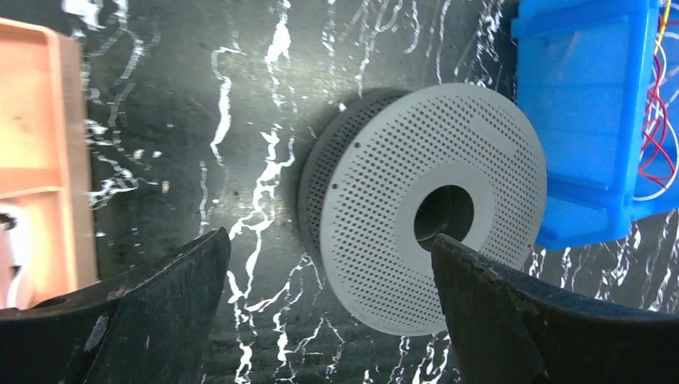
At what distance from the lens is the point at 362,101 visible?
276 mm

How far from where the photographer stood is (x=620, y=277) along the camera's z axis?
469 mm

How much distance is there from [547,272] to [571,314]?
1.387ft

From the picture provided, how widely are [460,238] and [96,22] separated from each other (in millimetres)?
297

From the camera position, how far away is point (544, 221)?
330 millimetres

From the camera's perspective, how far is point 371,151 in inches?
8.89

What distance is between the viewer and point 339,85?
27.5cm

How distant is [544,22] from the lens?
279mm

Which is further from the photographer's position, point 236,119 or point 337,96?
point 337,96

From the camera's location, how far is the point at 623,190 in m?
0.25

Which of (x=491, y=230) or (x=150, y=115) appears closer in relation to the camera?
(x=150, y=115)

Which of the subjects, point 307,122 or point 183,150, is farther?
point 307,122

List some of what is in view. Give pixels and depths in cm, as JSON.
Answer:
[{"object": "spool", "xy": [432, 208], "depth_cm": 32.0}]

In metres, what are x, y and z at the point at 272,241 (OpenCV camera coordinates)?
(-0.051, 0.038, 0.291)

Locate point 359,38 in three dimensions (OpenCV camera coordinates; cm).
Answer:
(2.1, -12.4, 27.1)

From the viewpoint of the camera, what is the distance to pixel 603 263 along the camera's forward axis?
1.473ft

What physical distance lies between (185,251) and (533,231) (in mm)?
286

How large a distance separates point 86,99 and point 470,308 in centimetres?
25.4
